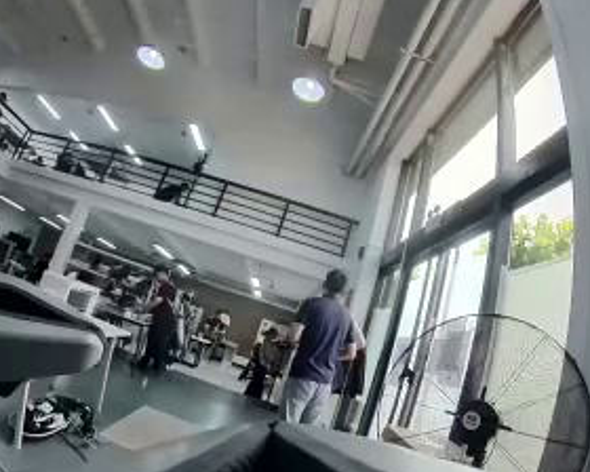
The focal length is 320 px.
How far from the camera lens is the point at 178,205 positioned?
6.265 m

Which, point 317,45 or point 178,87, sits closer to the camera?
point 317,45

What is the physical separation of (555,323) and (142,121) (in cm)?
744.0

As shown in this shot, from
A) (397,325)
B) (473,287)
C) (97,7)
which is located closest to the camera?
(473,287)

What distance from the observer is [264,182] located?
655.8 centimetres

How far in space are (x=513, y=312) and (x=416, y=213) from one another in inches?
100.09

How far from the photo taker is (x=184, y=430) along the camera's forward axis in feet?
8.569

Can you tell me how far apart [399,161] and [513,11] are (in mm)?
3322

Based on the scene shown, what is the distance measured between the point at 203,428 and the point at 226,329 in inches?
131.01

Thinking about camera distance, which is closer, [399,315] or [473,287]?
[473,287]

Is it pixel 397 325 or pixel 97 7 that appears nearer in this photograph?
pixel 397 325

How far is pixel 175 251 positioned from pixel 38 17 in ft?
19.414

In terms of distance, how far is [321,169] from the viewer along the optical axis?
667.4 centimetres

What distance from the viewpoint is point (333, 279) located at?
2747 millimetres

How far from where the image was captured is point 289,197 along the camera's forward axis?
21.374ft

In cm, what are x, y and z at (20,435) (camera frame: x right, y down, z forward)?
(-159.0, 112.4, 124.7)

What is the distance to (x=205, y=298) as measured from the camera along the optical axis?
20.738 feet

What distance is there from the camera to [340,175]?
669.3 cm

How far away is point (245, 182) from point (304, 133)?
159.7cm

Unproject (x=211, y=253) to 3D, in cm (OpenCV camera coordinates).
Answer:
(-171.3, 35.6, 638.8)

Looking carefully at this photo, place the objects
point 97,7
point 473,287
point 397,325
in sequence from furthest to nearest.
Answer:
point 97,7, point 397,325, point 473,287

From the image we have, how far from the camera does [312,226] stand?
20.902 feet

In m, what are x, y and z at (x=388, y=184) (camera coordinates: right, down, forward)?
(1.677, -0.937, 5.616)
